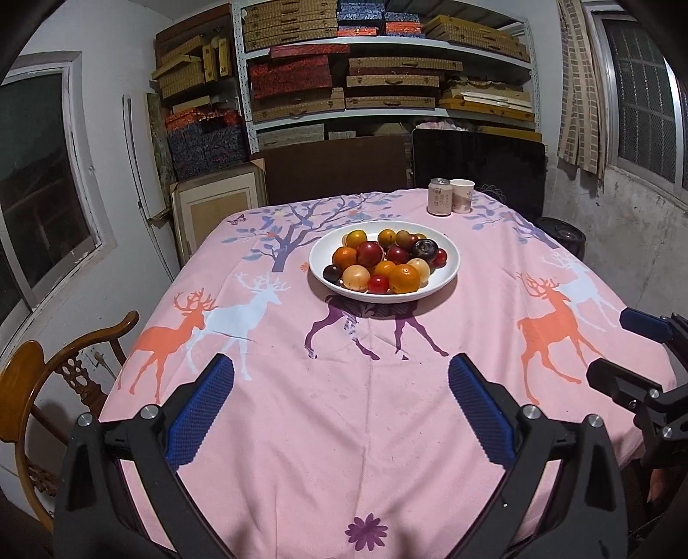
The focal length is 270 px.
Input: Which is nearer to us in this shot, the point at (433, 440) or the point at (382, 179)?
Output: point at (433, 440)
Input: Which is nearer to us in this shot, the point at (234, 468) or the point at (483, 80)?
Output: point at (234, 468)
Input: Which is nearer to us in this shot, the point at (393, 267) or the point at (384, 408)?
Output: point at (384, 408)
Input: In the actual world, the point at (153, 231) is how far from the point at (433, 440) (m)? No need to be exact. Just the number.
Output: 1.72
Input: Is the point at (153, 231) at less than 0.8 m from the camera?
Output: no
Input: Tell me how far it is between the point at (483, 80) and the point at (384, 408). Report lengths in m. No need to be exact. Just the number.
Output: 2.01
